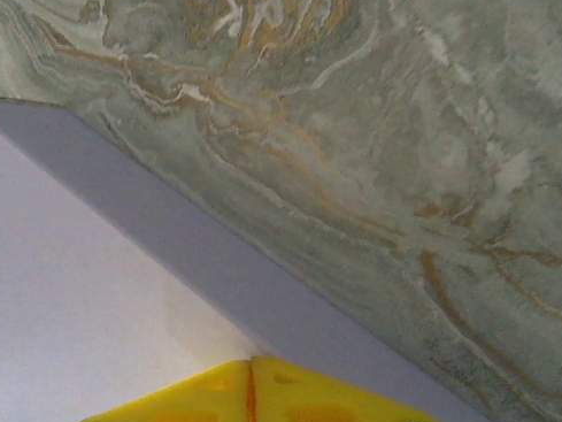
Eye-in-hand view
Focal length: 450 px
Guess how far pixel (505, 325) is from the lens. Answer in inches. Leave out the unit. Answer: 4
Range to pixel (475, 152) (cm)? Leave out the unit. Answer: 10
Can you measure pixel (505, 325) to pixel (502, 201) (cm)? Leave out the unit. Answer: 3
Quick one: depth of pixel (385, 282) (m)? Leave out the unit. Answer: 0.12
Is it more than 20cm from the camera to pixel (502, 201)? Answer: no
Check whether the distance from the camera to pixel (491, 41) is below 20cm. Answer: yes
